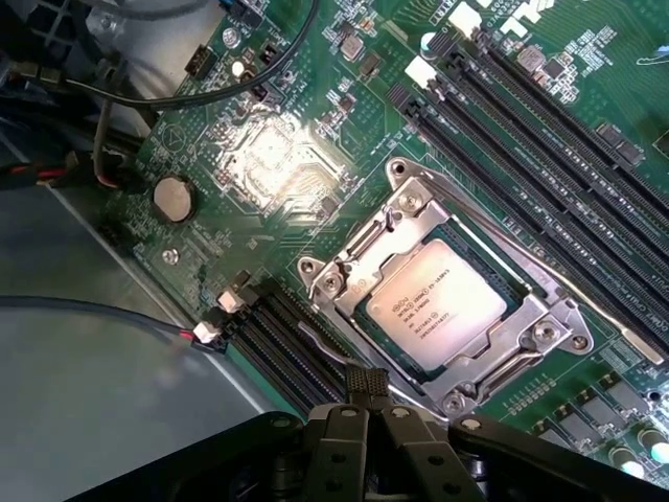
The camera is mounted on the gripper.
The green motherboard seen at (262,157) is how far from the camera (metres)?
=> About 0.175 metres.
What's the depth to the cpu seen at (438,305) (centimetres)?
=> About 15.7 centimetres.
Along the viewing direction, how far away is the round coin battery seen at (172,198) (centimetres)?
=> About 18.5 centimetres.
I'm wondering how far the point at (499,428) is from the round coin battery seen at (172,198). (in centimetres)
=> About 15.7 centimetres.
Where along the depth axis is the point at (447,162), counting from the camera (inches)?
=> About 6.0 inches.
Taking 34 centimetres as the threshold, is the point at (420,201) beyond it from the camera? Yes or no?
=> No.
